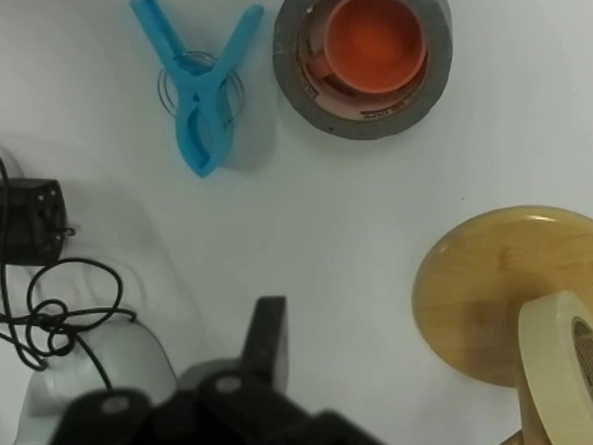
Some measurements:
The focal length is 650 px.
**Question:** For this image, determine the depth of point <520, 116>. (Unit: cm) A rough figure will do.
**Answer:** 41

**Question:** I'd like the distance from the camera to point <105, 35>. (Unit: cm) A rough figure will do.
**Answer:** 44

**Question:** Distance of point <337, 253> from the lens, in cm? A rough figure will do.
**Answer:** 49

**Question:** If you measured straight from point <95, 36> to point <337, 253> with a ruler, what would you get, in cm? A rough figure will do.
**Answer:** 23

**Question:** How much distance separates the camera from point <233, 266>, in cm? A rough figure will do.
**Answer:** 52

**Question:** How far into the scene is point <532, 352>, counting from the camera, in cm? A rough figure will do.
**Answer:** 34

**Question:** camera to point <95, 36> distance pls
(Unit: cm) A rough figure will do.
**Answer:** 44

